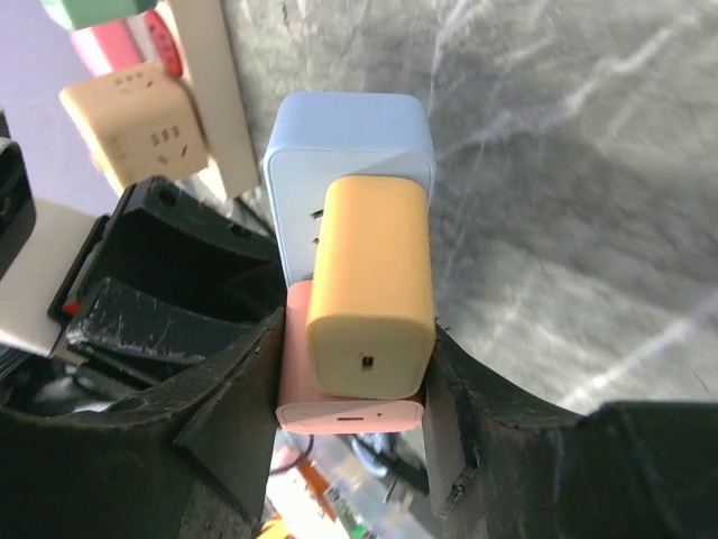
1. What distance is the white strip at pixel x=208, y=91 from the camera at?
25.5 cm.
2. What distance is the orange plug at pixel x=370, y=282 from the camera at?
9.7 cm.
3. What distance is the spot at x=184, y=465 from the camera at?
6.5 cm.
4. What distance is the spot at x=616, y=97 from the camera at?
10.7 cm.
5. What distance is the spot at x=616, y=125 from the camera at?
11.1 cm.
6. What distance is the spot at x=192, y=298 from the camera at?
19.2 cm.
